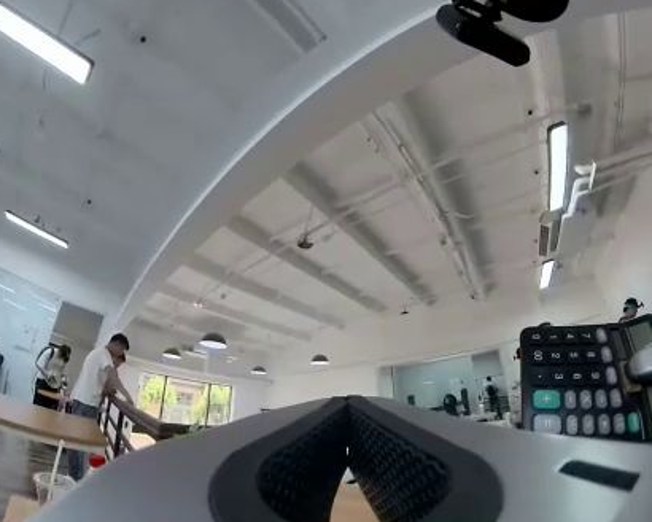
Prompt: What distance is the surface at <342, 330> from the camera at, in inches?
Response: The camera is 289.2 in from the surface at <342, 330>.

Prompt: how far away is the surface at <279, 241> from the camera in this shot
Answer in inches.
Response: It's 166.5 in away.

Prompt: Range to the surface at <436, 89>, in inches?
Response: 74.2 in from the camera.

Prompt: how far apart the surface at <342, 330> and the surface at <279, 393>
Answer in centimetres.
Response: My estimate is 324.7 cm.

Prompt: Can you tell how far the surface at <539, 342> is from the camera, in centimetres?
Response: About 17.9 cm from the camera.

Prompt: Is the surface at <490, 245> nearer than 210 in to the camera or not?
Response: Yes.

